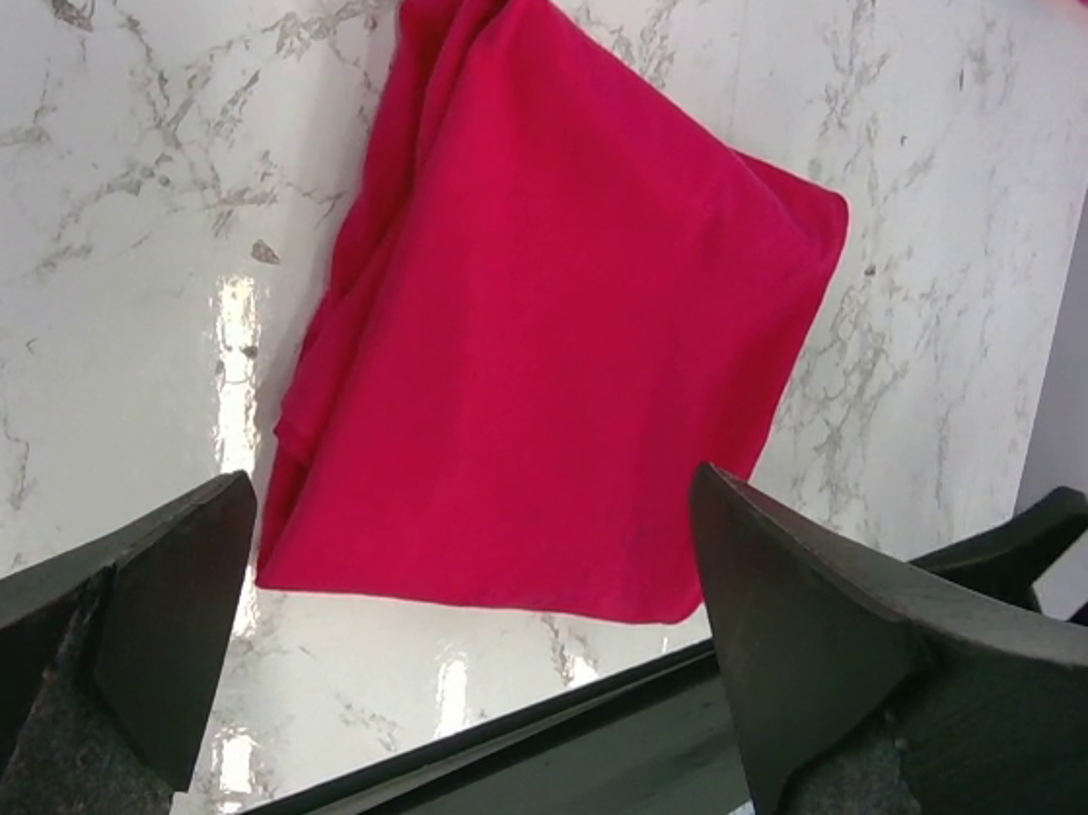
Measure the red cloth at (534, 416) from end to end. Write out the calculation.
Physical size ≈ 21.7 cm
Edges: (479, 604), (637, 76)
Size in the image = √((637 - 479)² + (604 - 76)²) = 551 px
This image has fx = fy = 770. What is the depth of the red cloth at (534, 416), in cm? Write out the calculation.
Depth = focal length × physical size / size in the image = 770 × 21.7 / 551 = 30.3 cm
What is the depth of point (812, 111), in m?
0.417
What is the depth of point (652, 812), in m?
0.460
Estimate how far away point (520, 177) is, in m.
0.268
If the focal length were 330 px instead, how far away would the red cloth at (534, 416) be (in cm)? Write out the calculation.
Depth = focal length × physical size / size in the image = 330 × 21.7 / 551 = 13.0 cm
